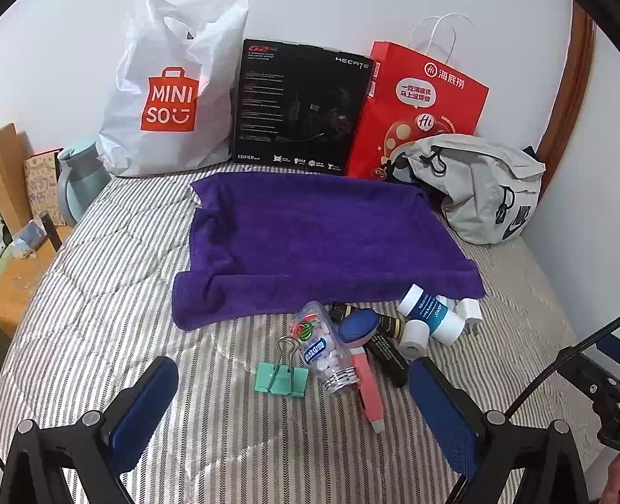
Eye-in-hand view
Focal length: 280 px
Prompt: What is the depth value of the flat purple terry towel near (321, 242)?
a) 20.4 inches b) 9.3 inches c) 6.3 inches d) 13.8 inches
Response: d

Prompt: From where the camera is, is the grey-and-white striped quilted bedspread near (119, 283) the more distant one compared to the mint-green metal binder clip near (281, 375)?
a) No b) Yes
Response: b

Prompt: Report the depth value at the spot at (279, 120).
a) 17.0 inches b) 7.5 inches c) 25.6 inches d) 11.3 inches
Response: a

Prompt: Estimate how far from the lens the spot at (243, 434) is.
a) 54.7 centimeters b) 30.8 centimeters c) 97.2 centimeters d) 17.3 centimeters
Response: d

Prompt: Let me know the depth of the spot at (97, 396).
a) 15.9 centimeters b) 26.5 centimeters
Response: a

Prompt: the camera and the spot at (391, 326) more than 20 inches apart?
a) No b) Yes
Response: a

